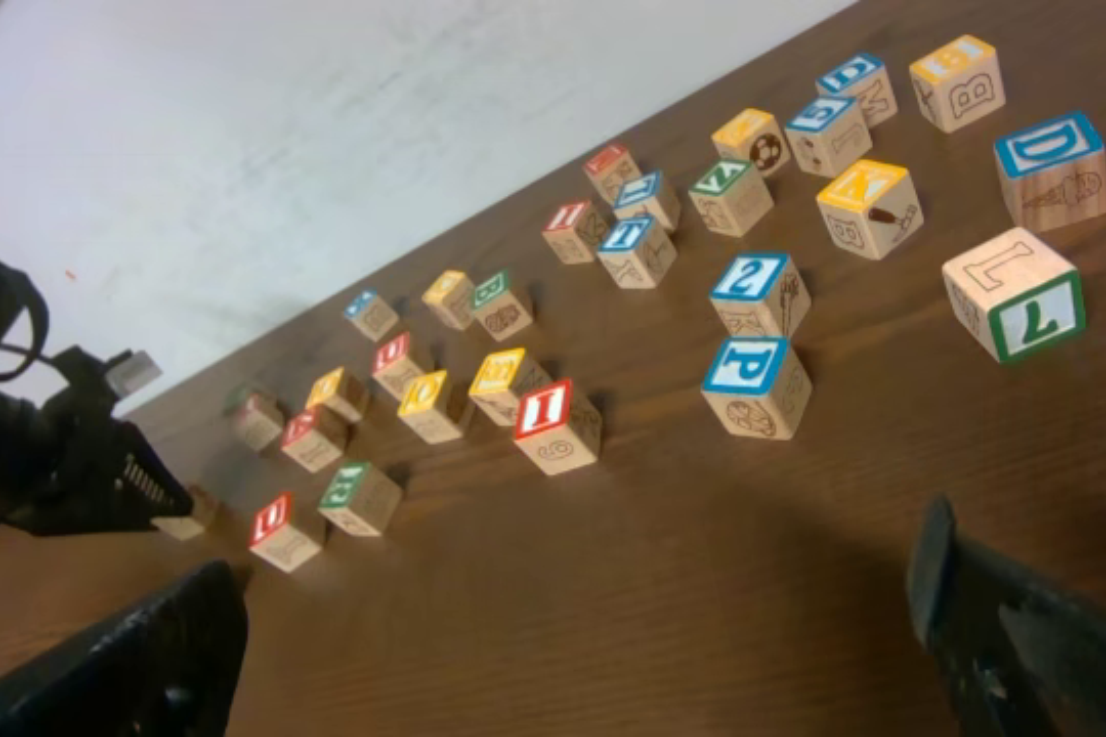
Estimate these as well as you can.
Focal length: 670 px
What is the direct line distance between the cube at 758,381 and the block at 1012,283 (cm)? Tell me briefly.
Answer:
The distance is about 9.1 cm.
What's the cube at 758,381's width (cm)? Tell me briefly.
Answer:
About 4.4 cm.
